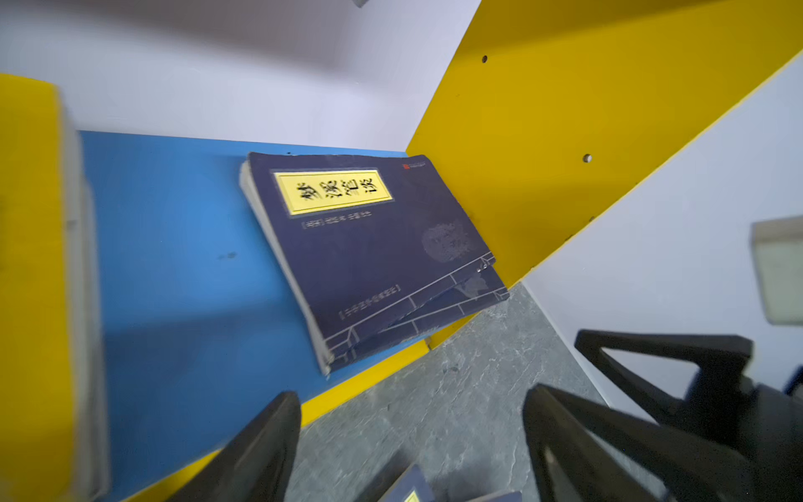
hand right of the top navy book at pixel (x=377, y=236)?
yes
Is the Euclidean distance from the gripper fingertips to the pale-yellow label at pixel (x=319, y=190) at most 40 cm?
yes
